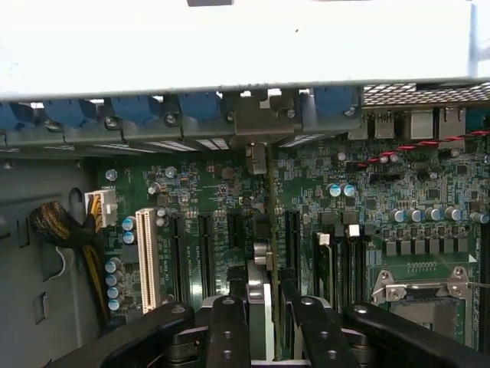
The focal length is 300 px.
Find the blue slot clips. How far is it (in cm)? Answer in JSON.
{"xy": [191, 103], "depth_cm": 9.0}
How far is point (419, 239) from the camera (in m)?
0.217
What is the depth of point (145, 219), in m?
0.200
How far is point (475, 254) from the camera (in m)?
0.219
